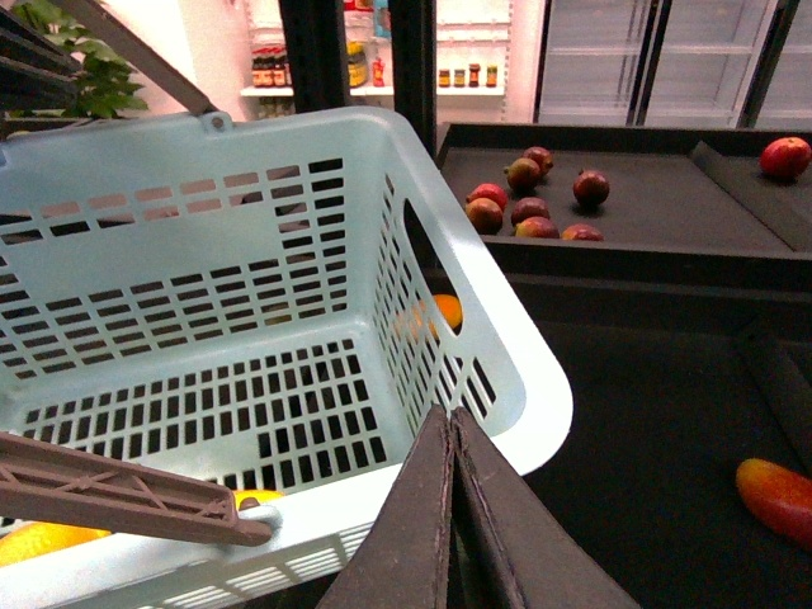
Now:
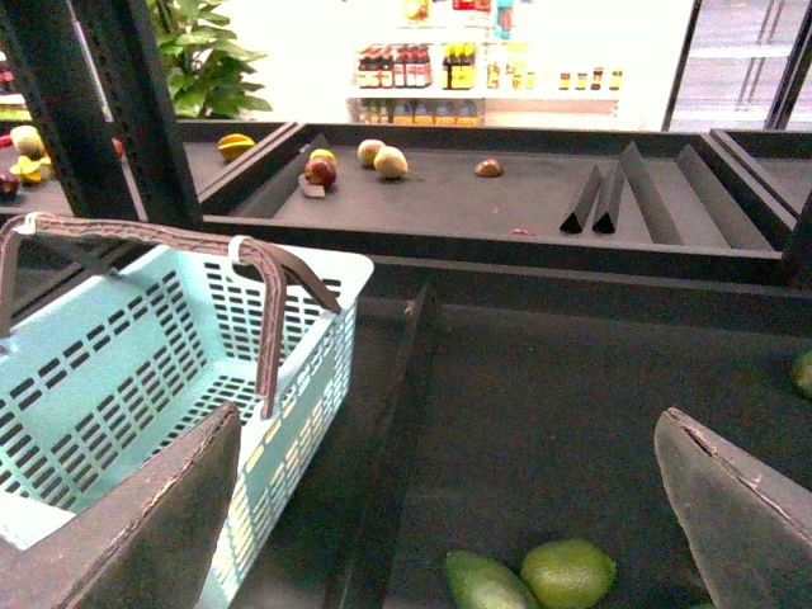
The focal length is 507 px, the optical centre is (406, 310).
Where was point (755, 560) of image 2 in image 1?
on the gripper
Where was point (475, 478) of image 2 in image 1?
hidden
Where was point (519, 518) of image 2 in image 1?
hidden
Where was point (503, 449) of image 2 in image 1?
hidden
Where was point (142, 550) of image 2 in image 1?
on the gripper
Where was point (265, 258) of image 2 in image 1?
moved
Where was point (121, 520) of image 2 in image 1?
on the gripper
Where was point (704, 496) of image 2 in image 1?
on the gripper
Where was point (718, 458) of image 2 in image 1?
on the gripper
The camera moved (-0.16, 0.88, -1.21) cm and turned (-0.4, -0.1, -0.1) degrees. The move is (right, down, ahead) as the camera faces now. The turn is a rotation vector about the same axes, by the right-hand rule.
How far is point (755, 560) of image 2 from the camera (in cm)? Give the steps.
Match in image 1: it moves with the camera, so can't triangulate
Estimated depth ≈ 7.5 cm
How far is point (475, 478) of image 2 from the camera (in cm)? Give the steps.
Match in image 1: hidden, so can't triangulate
Estimated depth ≈ 56.3 cm
